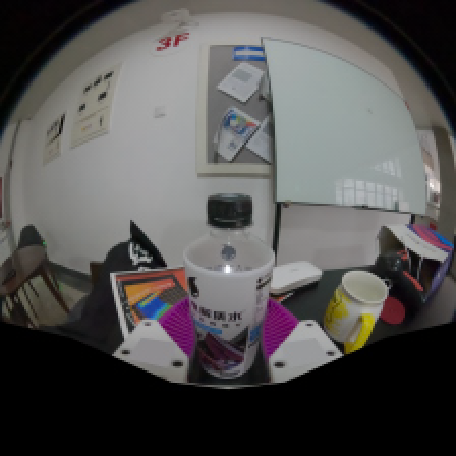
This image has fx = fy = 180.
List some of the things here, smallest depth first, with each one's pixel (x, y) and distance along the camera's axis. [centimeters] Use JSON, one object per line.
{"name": "yellow and white mug", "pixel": [353, 310], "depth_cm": 15.8}
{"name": "colorful book", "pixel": [139, 296], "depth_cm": 27.2}
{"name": "black cloth bag", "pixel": [98, 326], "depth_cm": 28.1}
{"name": "white paper sheet", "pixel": [243, 82], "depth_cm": 82.2}
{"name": "white paper sheet", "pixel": [237, 127], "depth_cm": 92.3}
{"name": "white paper sheet", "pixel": [261, 143], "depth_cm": 94.3}
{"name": "gray bulletin board", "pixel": [239, 165], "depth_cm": 99.2}

